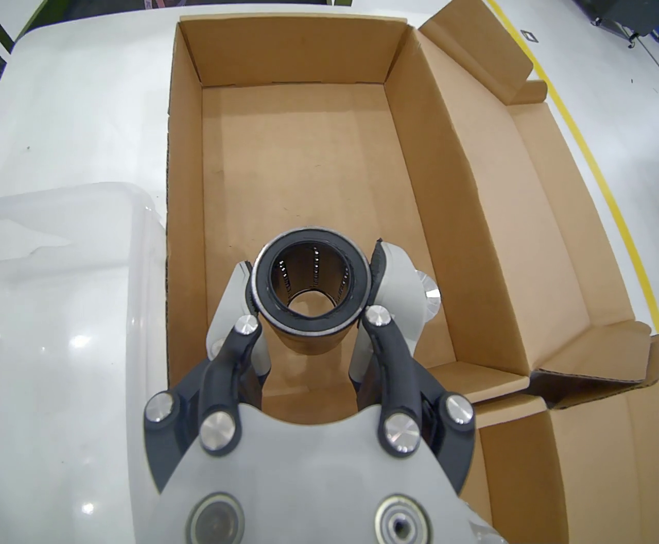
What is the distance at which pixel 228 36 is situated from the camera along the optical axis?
0.21m

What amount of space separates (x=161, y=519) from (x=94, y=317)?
211mm

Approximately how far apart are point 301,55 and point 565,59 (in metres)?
2.44

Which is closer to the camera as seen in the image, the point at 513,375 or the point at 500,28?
the point at 513,375

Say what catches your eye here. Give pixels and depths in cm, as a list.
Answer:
- black steel-rimmed cylindrical bearing (267, 303): 10.1 cm

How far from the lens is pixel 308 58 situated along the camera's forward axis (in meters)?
0.24

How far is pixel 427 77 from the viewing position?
209 millimetres

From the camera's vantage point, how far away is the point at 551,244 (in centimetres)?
24.0

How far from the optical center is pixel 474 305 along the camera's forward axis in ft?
0.60

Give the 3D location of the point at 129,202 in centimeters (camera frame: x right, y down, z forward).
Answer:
(-9.4, -2.9, 11.9)

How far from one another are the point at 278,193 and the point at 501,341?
0.21m

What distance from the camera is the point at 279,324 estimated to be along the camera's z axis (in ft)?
0.32

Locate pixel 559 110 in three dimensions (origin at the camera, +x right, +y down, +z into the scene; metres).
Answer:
(1.384, -0.873, 1.267)

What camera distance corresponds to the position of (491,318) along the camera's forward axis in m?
0.17

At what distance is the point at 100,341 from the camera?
0.19 m

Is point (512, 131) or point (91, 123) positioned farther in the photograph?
point (512, 131)

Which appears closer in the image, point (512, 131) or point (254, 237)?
point (254, 237)
